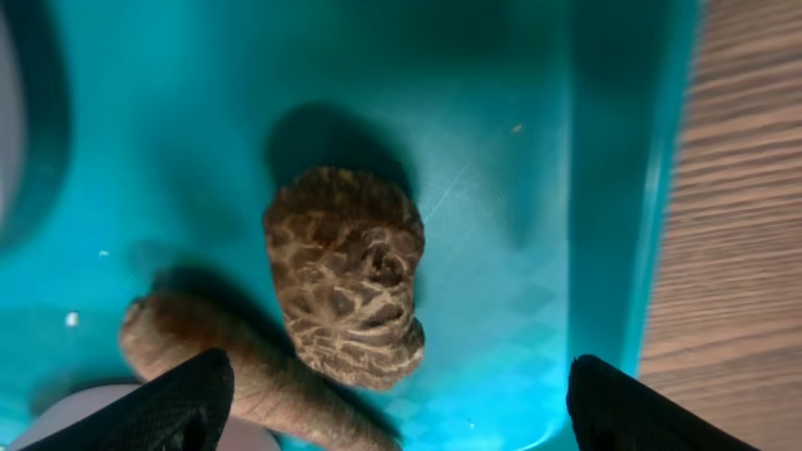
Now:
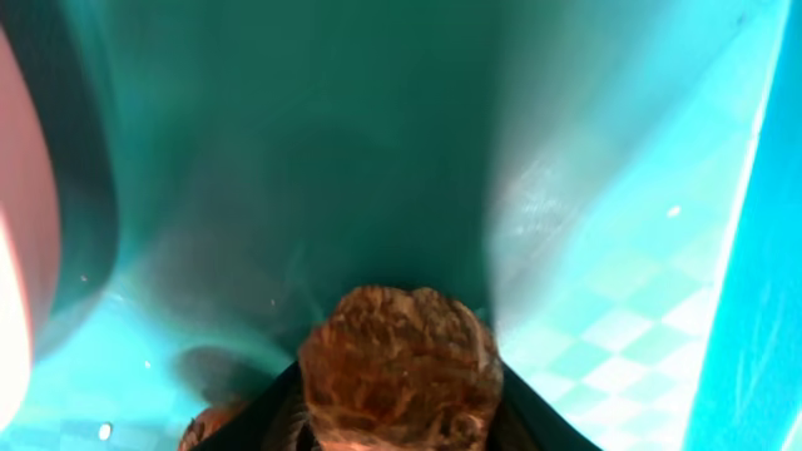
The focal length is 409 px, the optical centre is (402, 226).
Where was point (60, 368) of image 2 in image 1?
[32, 254]
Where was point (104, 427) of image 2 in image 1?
[71, 315]
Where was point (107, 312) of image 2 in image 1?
[69, 200]
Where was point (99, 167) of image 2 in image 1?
[58, 65]
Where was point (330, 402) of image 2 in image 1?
moved
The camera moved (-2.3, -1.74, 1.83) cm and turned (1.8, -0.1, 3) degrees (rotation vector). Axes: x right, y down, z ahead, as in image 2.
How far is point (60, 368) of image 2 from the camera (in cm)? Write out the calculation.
In image 1: (32, 254)
Lens distortion: small
Without the rotation = (32, 254) rotated by (-1.8, 0.1, -3) degrees = (34, 286)
Shift in y = 286 - 368 = -82 px
Pixels from centre = 286 - 226 = 60 px
Depth = (focal length × move down - pixels from centre × move ahead) / shift = (409 × (-1.74) - 60 × 1.83) / (-82) = (-711.66 - 109.8) / (-82) = -821.46 / (-82) = 10.0 cm
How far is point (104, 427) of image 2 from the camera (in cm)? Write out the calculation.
In image 1: (71, 315)
Lens distortion: small
Without the rotation = (71, 315) rotated by (-1.8, 0.1, -3) degrees = (75, 346)
Shift in y = 346 - 427 = -81 px
Pixels from centre = 346 - 226 = 120 px
Depth = (focal length × move down - pixels from centre × move ahead) / shift = (409 × (-1.74) - 120 × 1.83) / (-81) = (-711.66 - 219.6) / (-81) = -931.26 / (-81) = 11.5 cm
